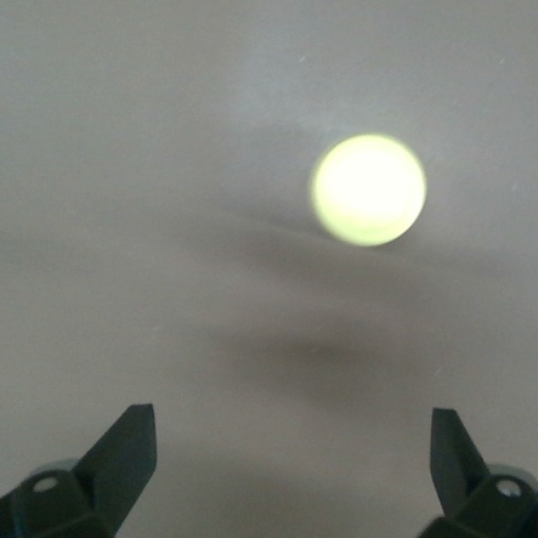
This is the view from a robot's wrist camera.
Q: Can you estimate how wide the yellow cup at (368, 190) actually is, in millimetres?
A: About 59 mm.
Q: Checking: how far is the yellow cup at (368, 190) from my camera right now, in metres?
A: About 0.234 m.
